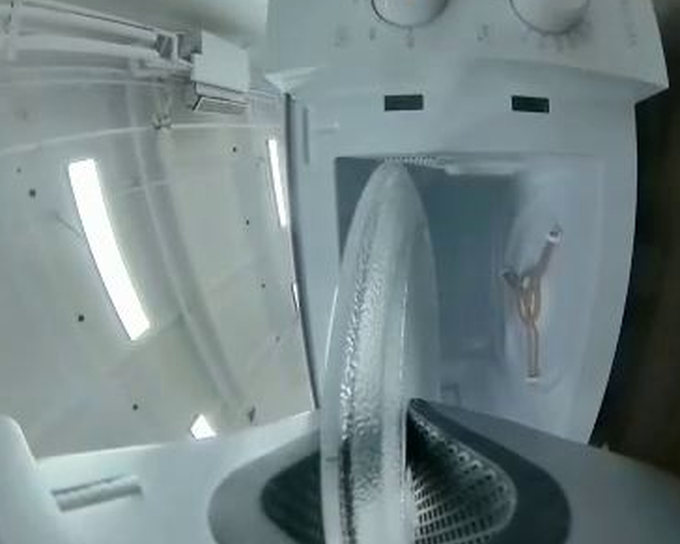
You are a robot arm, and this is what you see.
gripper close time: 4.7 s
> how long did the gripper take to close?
4.7 s
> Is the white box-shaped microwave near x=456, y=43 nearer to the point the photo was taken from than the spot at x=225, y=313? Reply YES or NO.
YES
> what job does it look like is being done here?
it looks like a clear glass plate is being put into or taken out of a microwave.
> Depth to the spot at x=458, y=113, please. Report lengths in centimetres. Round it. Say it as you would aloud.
fifteen centimetres
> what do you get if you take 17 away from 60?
43
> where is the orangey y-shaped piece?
inside the open microwave
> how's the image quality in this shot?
it's a bit soft and hazy with a cool tint, and the ceiling lights are blown out.
